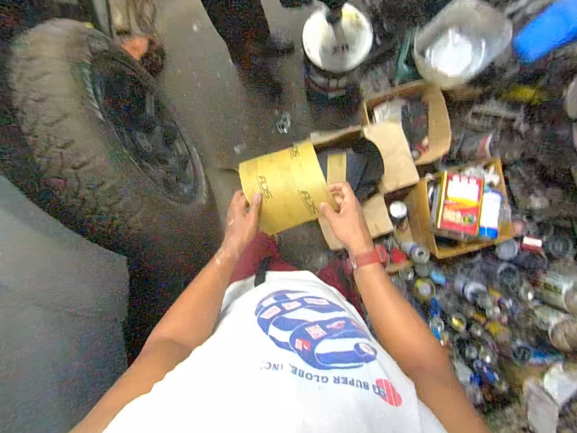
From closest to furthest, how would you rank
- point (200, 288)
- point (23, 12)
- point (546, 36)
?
1. point (200, 288)
2. point (23, 12)
3. point (546, 36)

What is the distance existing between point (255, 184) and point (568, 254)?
5.071 feet

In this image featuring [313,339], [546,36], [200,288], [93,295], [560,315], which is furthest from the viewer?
[560,315]

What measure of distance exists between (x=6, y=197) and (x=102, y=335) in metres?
0.338

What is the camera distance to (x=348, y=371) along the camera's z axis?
29.5cm

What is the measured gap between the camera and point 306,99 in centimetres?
137.2

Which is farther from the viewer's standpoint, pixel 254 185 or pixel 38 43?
pixel 38 43

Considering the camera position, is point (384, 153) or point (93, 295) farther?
point (384, 153)

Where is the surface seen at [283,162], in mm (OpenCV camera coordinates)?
(-11, -124, 617)

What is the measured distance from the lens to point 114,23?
1.463 metres

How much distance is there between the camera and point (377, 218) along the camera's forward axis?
4.181ft

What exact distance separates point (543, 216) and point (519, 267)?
0.266 m

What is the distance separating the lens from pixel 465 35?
3.918 ft

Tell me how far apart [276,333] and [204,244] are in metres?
0.751

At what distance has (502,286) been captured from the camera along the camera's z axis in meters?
1.323

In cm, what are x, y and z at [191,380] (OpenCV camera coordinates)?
(-9.6, 16.3, 26.6)

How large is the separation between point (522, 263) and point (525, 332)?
1.075 ft

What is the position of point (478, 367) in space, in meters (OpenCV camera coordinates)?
(0.931, 0.740, 1.311)

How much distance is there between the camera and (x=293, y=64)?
4.290 ft

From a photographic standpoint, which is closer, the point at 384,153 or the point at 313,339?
the point at 313,339

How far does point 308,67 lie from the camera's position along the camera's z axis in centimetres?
121.8

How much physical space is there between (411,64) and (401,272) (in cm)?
102.4

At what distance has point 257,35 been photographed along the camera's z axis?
3.634ft
